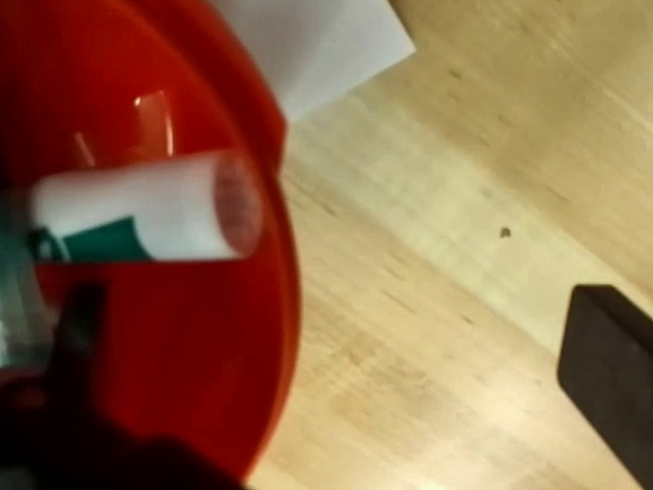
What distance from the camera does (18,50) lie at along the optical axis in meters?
0.172

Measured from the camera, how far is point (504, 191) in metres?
0.205

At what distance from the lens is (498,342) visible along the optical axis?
228mm

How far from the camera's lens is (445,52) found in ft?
0.611

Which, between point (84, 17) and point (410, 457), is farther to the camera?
point (410, 457)

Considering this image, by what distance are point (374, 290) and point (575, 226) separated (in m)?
0.050

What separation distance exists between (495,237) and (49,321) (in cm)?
11.8

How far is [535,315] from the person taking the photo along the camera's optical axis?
224mm

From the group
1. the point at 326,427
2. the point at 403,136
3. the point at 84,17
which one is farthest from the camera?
the point at 326,427

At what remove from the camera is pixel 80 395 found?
11.6 cm

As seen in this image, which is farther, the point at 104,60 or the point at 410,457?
the point at 410,457

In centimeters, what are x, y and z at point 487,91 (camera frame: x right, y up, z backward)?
(3.5, 3.4, -19.2)

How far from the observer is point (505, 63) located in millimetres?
189

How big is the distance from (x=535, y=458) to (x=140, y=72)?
6.23 inches

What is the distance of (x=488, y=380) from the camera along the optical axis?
235mm

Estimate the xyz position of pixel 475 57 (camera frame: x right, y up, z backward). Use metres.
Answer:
(0.032, 0.041, -0.187)

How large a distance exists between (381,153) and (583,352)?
0.207 feet

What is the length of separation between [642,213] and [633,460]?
80 millimetres

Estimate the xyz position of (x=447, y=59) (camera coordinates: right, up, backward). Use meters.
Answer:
(0.026, 0.041, -0.187)

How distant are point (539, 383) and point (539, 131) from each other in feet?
0.241

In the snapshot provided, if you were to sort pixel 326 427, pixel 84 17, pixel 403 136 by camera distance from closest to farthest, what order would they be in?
pixel 84 17 → pixel 403 136 → pixel 326 427

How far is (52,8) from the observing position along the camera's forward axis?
16.7 cm
